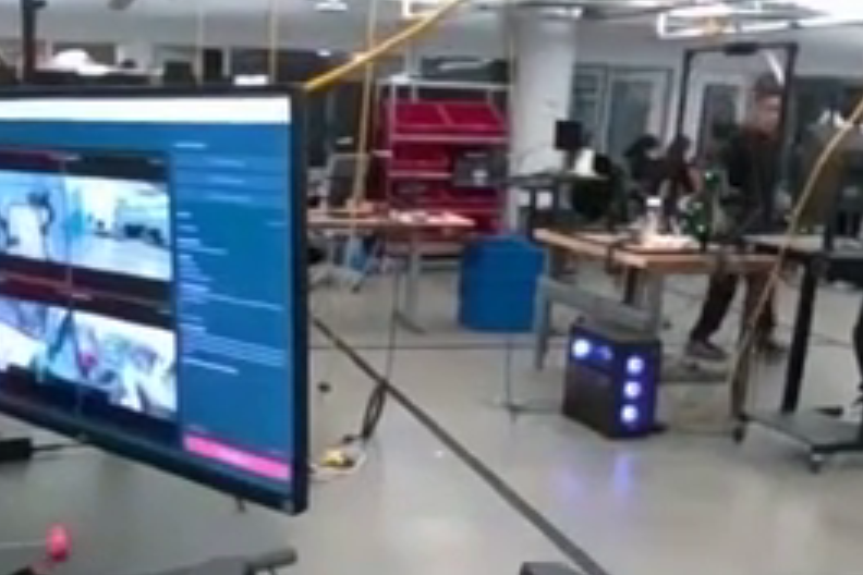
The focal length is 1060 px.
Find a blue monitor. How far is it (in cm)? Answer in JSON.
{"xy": [109, 200], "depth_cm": 118.9}
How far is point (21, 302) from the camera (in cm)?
136.0
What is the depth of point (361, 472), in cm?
462.2
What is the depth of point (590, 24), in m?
5.892
